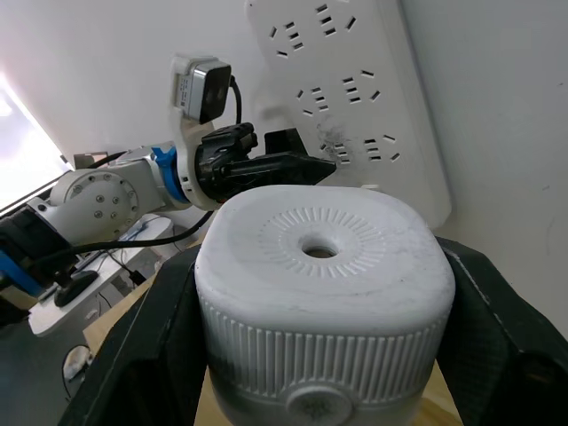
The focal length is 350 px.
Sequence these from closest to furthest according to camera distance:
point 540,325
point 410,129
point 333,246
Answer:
point 540,325 → point 333,246 → point 410,129

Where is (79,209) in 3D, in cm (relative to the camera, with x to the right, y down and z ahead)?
(-15.4, -0.4, 25.5)

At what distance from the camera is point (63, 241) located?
9.87 inches

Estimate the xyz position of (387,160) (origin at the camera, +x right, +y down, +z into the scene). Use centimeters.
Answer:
(6.8, -3.7, 23.0)

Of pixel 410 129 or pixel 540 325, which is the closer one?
pixel 540 325

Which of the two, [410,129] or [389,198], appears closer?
[389,198]

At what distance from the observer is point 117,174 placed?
27.0cm

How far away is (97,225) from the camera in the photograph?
0.264 metres

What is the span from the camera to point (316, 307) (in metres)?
0.061

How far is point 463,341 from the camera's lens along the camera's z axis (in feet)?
0.228

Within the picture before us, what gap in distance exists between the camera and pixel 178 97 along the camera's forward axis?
0.768ft

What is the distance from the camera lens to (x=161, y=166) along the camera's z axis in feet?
0.927

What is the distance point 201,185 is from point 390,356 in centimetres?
22.7

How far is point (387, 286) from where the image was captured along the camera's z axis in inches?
2.64

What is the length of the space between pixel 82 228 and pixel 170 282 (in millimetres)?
226

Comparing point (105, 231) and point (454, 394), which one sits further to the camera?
point (105, 231)

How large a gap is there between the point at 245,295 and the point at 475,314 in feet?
0.144

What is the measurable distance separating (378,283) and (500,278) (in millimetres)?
26

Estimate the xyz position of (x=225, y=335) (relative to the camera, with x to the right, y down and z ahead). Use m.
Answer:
(-0.011, 0.023, 0.066)

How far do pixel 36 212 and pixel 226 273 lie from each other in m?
0.244

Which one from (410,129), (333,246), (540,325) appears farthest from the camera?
(410,129)

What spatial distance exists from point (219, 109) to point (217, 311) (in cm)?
21.9

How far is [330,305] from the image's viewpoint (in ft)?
0.203
